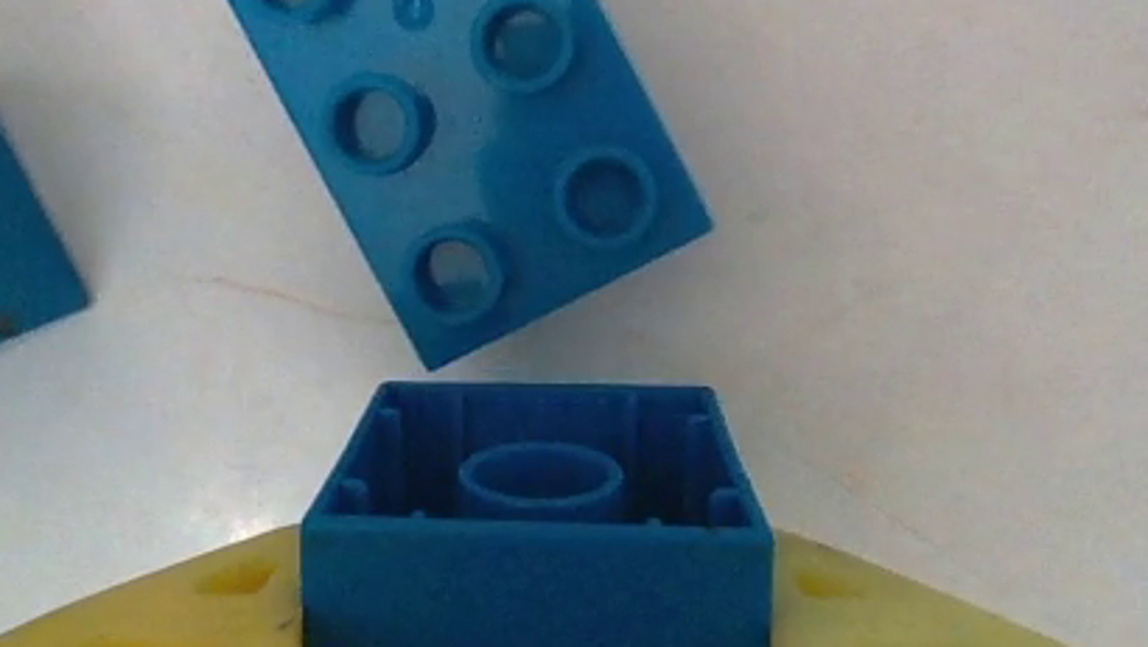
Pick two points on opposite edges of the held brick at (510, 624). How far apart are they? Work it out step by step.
True size: about 3.1 cm
Edge pixels: (303, 624), (771, 624)
Apparent size = 771 - 303 = 468 px
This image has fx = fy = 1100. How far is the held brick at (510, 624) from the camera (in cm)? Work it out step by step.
Distance from the camera = focal length * true size / apparent size = 1100 * 3.1 / 468 = 7.3 cm
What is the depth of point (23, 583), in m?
0.14
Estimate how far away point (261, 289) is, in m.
0.13
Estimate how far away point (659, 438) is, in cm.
9.9
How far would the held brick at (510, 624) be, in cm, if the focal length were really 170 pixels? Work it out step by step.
Distance from the camera = focal length * true size / apparent size = 170 * 3.1 / 468 = 1.1 cm
